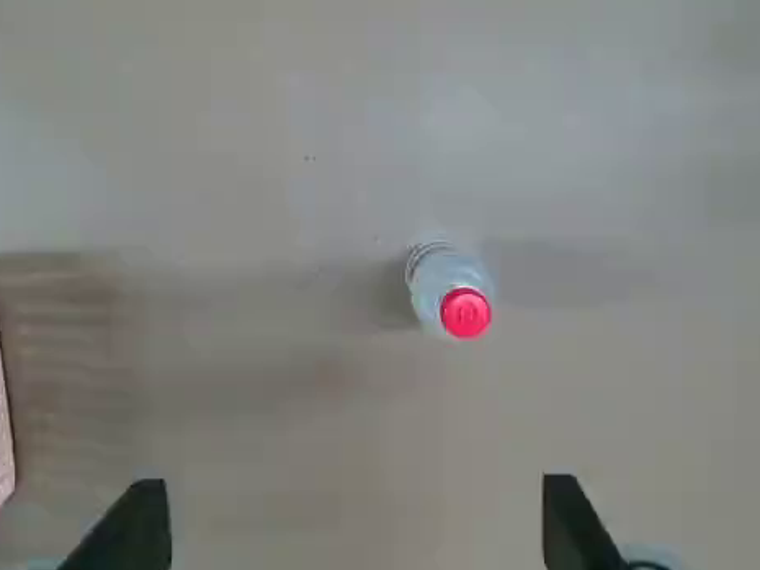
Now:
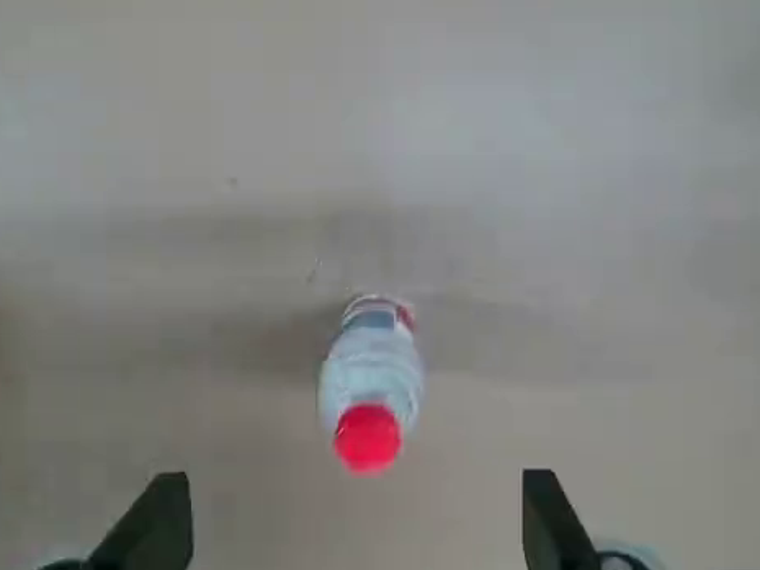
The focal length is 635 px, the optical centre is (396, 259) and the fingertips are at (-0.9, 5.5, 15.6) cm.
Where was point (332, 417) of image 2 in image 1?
[430, 310]
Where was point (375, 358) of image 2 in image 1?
[455, 269]
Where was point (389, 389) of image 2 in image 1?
[475, 282]
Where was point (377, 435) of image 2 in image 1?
[472, 307]
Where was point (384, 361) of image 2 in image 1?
[462, 265]
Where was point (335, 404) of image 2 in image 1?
[431, 299]
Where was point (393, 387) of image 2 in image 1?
[476, 281]
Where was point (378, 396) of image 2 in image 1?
[465, 284]
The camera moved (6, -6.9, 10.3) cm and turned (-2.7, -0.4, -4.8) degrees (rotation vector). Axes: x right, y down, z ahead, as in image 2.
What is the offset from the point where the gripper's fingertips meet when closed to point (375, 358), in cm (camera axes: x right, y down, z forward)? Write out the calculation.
Match in image 1: (455, 269)
Lens distortion: small
With the camera's turn undone = (455, 269) rotated by (2.7, 0.4, 4.8) degrees = (460, 244)
Shift in y = 244 − 358 = -114 px
Pixels from centre = 244 − 259 = -15 px
Depth = (focal length × move down − pixels from centre × move ahead) / shift = (635 × (-6.9) − (-15) × 10.3) / (-114) = (-4381.5 − (-154.5)) / (-114) = -4227 / (-114) = 37.1 cm
Right of the camera = (x − centre x) × depth / focal length = (375 − 396) × 37.1 / 635 = -1.2 cm
Down from the camera = (y − centre y) × depth / focal length = (358 − 259) × 37.1 / 635 = 5.8 cm
Offset = (right, down, depth) − fingertips = (-1.2, 5.8, 37.1) − (-0.9, 5.5, 15.6) = (-0.3, 0.3, 21.5) cm
Would closing now pinch that exact spot? no
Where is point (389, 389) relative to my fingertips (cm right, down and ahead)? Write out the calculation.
Match in image 1: (475, 282)
Lens distortion: small
With the camera's turn undone = (475, 282) rotated by (2.7, 0.4, 4.8) degrees = (478, 259)
Shift in y = 259 − 389 = -130 px
Pixels from centre = 259 − 259 = 0 px
Depth = (focal length × move down − pixels from centre × move ahead) / shift = (635 × (-6.9) − 0 × 10.3) / (-130) = (-4381.5 − 0) / (-130) = -4381.5 / (-130) = 33.7 cm
Right of the camera = (x − centre x) × depth / focal length = (389 − 396) × 33.7 / 635 = -0.4 cm
Down from the camera = (y − centre y) × depth / focal length = (389 − 259) × 33.7 / 635 = 6.9 cm
Offset = (right, down, depth) − fingertips = (-0.4, 6.9, 33.7) − (-0.9, 5.5, 15.6) = (0.5, 1.4, 18.1) cm
Would closing now pinch that exact spot? no
